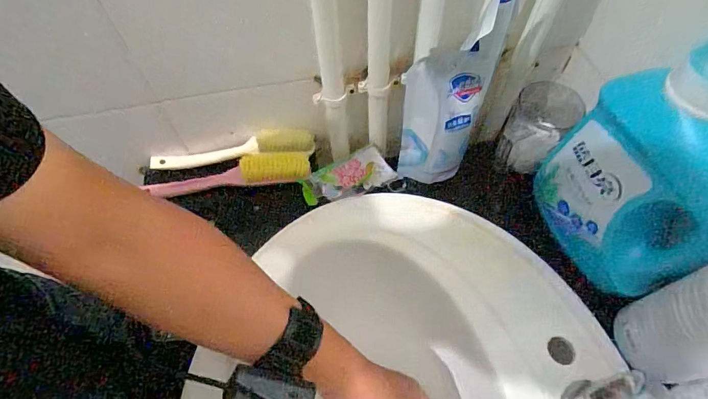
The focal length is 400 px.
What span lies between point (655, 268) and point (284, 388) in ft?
1.21

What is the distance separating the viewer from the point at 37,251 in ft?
0.81

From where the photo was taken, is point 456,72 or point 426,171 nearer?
point 456,72

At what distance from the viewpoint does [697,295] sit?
0.32 meters

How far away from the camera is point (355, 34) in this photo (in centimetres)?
45.3

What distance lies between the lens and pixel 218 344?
1.059 ft

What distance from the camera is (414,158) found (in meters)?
0.49

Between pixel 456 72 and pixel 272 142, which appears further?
pixel 272 142

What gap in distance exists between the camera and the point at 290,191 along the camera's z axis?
0.51m

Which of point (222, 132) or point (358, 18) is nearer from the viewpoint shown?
point (358, 18)

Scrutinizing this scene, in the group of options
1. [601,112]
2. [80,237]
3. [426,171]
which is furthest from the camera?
[426,171]

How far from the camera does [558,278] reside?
442 mm

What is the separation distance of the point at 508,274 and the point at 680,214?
0.558 ft

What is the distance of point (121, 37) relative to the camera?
1.319ft

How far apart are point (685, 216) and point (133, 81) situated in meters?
0.56

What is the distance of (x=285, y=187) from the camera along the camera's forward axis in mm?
516

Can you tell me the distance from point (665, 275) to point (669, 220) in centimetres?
6.5

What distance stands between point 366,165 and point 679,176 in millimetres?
315

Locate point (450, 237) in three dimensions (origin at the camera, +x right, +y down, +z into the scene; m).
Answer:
(0.116, 0.045, 0.473)

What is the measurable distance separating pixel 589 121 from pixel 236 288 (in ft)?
1.20

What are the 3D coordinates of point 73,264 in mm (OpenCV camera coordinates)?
(-182, 42, 256)

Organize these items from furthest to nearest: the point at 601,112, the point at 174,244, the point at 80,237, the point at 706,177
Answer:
the point at 601,112
the point at 706,177
the point at 174,244
the point at 80,237

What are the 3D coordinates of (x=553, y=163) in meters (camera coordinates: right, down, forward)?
(0.228, -0.040, 0.451)
